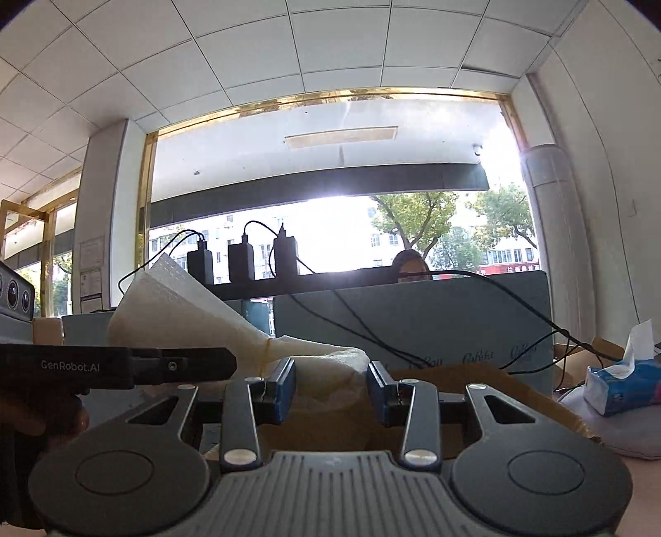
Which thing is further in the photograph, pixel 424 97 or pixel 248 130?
pixel 248 130

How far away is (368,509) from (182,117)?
9.298 feet

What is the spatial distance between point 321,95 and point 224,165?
149.7 cm

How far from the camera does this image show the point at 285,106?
219.1 centimetres

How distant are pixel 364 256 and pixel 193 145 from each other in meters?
2.173

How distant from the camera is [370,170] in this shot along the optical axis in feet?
11.234

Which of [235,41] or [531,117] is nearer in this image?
[235,41]

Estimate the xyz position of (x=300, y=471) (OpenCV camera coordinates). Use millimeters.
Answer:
(-6, 34, 51)

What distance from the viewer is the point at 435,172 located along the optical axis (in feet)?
11.113

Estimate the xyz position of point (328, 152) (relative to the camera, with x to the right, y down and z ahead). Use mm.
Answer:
(-38, -1534, 3106)

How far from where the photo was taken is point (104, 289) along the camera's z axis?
5.819 feet

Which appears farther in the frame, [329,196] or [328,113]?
[329,196]

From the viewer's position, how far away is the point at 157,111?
6.172 ft

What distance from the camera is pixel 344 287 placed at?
0.465 metres

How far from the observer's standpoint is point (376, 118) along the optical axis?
253.6 centimetres

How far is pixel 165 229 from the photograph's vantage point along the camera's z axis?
10.695 ft

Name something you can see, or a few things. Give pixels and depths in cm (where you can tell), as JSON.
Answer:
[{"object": "thin yellow band", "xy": [265, 355]}, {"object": "tissue pack", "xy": [628, 380]}, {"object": "brown cardboard box", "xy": [475, 376]}, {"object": "bag", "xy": [322, 368]}, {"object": "black strip", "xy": [246, 288], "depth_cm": 48.6}]

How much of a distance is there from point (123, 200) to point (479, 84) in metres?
2.998
